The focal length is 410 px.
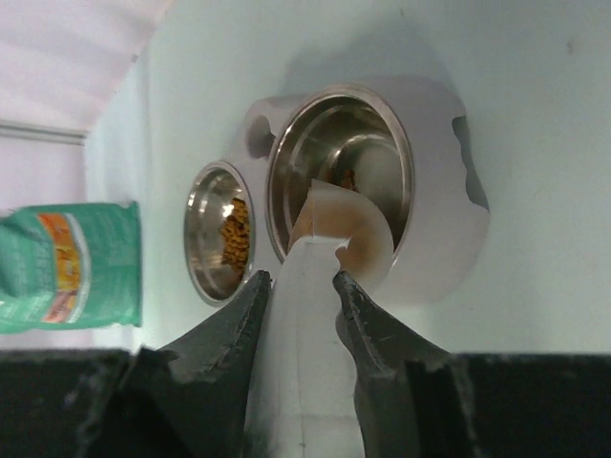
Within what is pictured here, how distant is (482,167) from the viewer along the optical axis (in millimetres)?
239

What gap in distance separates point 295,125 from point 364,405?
0.803 ft

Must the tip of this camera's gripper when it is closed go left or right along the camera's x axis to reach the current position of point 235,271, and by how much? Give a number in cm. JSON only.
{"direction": "left", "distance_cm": 6.8}

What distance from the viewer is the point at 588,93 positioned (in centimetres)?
19.9

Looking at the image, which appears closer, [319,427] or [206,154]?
[319,427]

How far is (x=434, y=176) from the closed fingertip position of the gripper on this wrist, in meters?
0.11

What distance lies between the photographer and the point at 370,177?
0.975 feet

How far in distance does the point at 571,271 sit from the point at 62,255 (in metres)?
0.57

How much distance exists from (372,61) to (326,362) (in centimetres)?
26.0

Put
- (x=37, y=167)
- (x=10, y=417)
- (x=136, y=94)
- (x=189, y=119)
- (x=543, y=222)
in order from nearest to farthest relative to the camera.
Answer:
(x=10, y=417) → (x=543, y=222) → (x=189, y=119) → (x=136, y=94) → (x=37, y=167)

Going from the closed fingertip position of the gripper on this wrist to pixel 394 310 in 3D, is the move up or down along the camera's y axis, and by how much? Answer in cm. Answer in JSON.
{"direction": "down", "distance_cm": 3.8}

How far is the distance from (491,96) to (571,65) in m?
0.04

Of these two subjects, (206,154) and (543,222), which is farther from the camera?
(206,154)

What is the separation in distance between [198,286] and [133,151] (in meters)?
0.41

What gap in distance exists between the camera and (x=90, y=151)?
93.8 cm

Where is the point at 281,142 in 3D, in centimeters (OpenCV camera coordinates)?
(-1.8, -6.3, 30.0)

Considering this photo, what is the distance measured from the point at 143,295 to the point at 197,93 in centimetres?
33.6

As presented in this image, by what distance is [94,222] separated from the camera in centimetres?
60.1

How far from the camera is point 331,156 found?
0.31m

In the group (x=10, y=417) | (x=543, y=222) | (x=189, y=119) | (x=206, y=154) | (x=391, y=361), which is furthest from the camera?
(x=189, y=119)

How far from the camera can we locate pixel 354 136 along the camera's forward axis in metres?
0.29

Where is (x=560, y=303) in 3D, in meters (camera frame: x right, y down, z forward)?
(0.130, 0.038, 0.208)

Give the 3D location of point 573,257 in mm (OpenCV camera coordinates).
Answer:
(133, 14, 204)

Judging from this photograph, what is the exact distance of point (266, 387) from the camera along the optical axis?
0.307 ft

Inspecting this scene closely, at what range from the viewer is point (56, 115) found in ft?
3.00

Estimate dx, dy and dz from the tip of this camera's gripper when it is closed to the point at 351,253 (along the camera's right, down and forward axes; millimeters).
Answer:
(21, -8, 26)

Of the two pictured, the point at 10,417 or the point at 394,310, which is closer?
the point at 10,417
